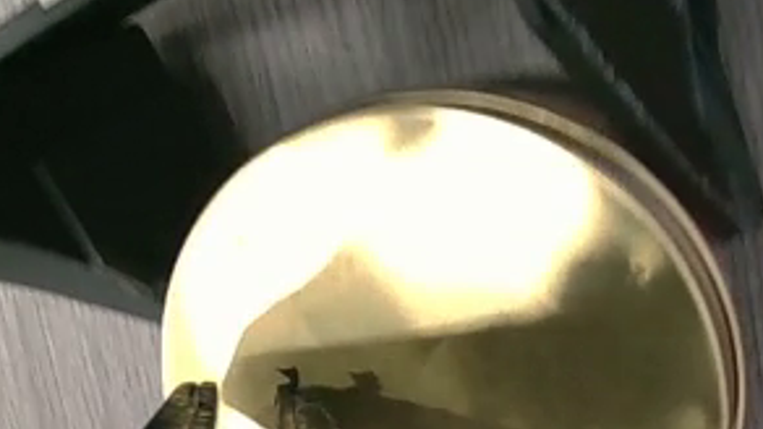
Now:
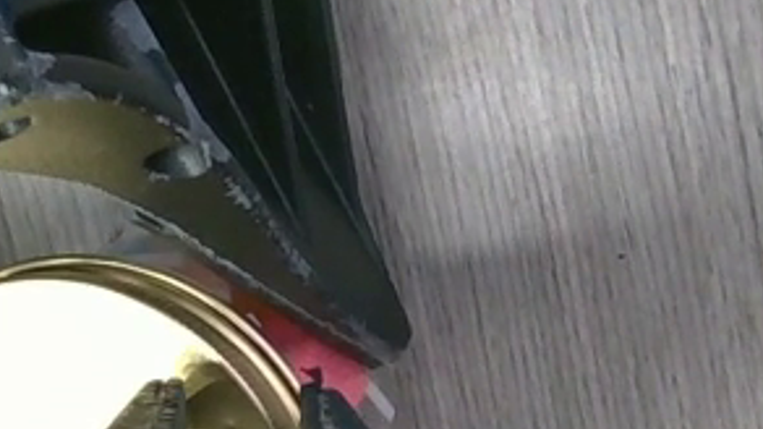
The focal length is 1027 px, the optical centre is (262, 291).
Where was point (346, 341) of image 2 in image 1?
[714, 202]
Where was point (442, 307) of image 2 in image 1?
out of view
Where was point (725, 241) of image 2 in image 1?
out of view
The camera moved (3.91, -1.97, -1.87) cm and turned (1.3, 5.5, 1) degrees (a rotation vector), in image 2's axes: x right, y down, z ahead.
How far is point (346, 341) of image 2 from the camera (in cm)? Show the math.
Match in image 1: (714, 202)
Lens distortion: small
With the camera's turn undone = (714, 202) rotated by (-1.3, -5.5, -1) degrees = (599, 222)
Disparity in x = 599 - 346 = 253 px
Pixels from centre = 599 - 262 = 337 px
Depth = (focal length · move right - pixels from centre · move ahead) / disparity = (1027 · 3.91 - 337 · (-1.87)) / 253 = (4015.57 - (-630.19)) / 253 = 4645.76 / 253 = 18.4 cm
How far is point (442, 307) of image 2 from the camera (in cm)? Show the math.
Match in image 1: out of view, so can't triangulate
Depth ≈ 20.4 cm
